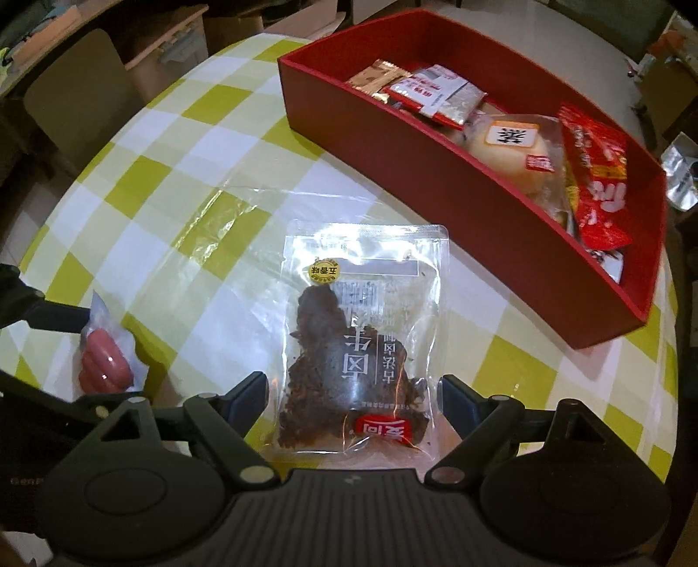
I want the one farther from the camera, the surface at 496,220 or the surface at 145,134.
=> surface at 145,134
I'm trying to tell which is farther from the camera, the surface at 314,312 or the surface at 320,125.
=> surface at 320,125
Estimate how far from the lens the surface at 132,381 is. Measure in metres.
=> 0.147
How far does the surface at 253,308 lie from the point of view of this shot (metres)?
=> 0.190
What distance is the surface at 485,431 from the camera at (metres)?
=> 0.071
